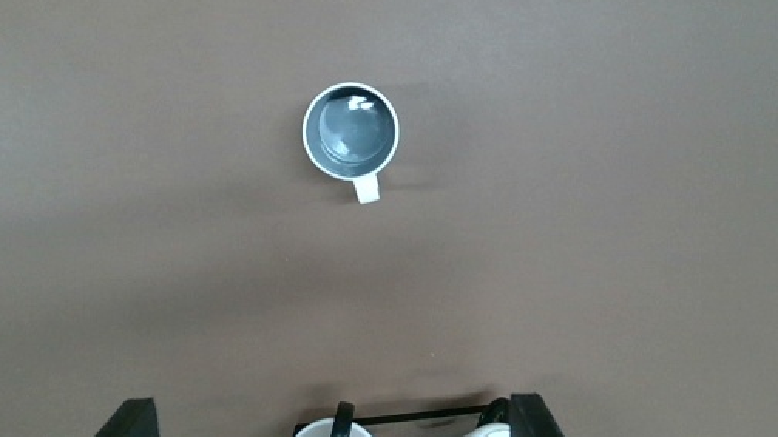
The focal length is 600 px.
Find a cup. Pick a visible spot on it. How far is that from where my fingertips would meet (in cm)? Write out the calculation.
Where the fingertips would meet: pixel (335, 406), depth ≈ 16.4 cm
Cup: pixel (351, 132), depth ≈ 59.5 cm
Forward = object depth - fingertip depth = 59.5 - 16.4 = 43.1 cm
Right of the fingertips ≈ -1.2 cm
Down from the fingertips ≈ -11.7 cm
Straight-line distance = sqrt(forward^2 + right^2 + down^2) = sqrt(43.1^2 + (-1.2)^2 + (-11.7)^2) = 44.7 cm
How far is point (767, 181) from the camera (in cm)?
60.2
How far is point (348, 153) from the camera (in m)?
0.594
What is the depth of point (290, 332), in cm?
63.9
